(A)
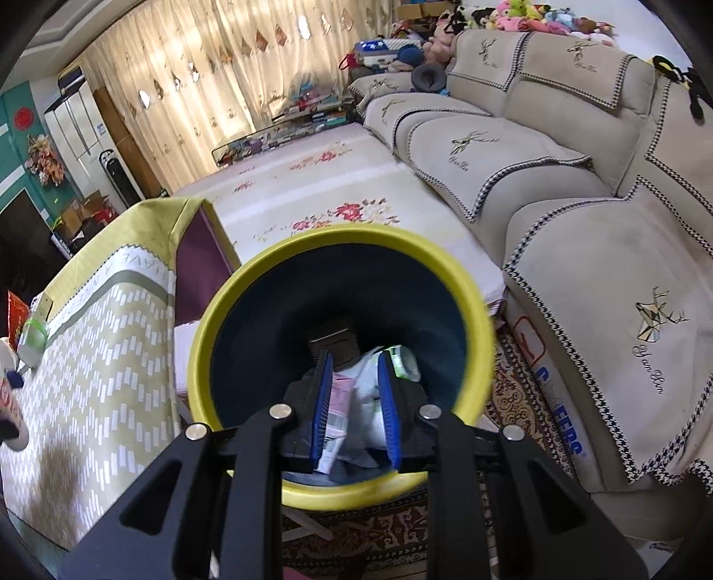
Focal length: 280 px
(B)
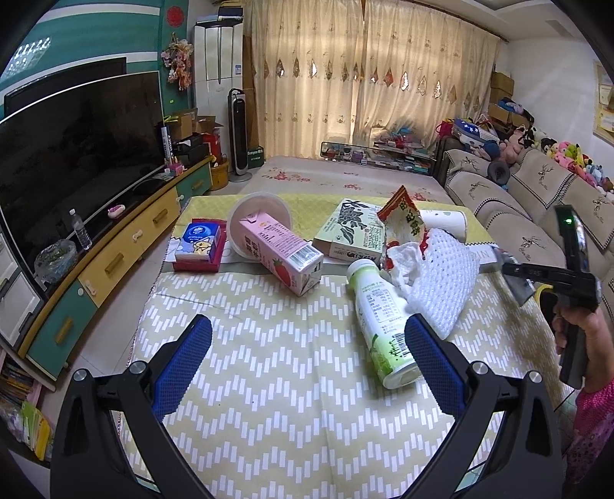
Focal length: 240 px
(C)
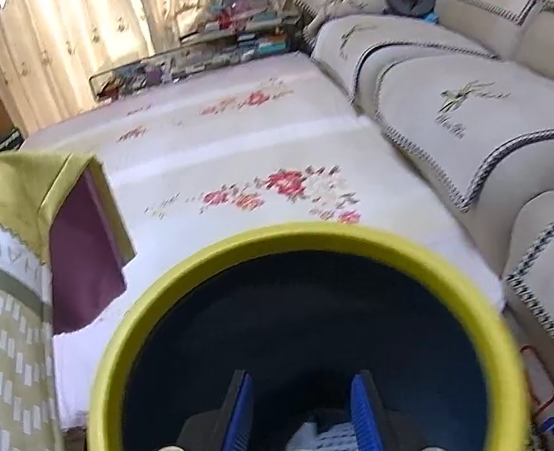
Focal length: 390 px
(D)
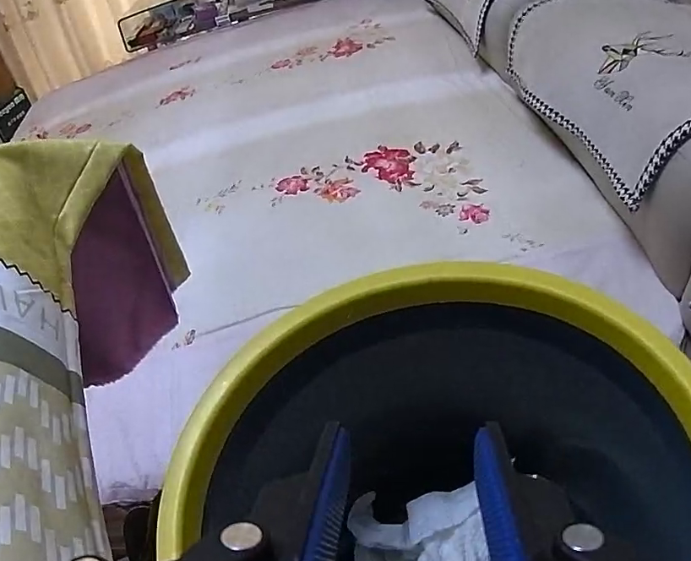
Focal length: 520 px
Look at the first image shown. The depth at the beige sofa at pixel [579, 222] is 17.5 in.
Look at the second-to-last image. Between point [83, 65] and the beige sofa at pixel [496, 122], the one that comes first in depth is the beige sofa at pixel [496, 122].
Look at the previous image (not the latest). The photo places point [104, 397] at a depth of 7.4 in.
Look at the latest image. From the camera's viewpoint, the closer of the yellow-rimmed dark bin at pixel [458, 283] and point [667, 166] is the yellow-rimmed dark bin at pixel [458, 283].
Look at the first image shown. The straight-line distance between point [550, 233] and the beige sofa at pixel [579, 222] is 3.5 in.
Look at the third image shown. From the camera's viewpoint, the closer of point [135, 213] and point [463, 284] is point [463, 284].
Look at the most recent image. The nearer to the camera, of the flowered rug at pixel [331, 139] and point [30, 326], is point [30, 326].
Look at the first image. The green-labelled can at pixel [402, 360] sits 12.1 in from the camera.
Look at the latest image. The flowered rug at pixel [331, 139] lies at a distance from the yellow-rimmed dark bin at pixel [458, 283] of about 40.5 in.
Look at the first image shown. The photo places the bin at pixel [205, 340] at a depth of 8.1 in.
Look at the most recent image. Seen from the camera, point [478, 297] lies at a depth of 9.2 in.
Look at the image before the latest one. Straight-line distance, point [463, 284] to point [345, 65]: 53.7 in.
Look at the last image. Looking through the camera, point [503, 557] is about 2.9 in away.
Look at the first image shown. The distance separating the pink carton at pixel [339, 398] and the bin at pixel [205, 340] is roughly 5.4 in.
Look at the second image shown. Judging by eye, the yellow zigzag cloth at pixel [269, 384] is 7.8 in from the camera.
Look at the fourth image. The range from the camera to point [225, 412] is 8.4 in.
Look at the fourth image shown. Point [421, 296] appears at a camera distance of 9.3 in.
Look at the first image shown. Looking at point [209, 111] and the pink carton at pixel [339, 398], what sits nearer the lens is the pink carton at pixel [339, 398].
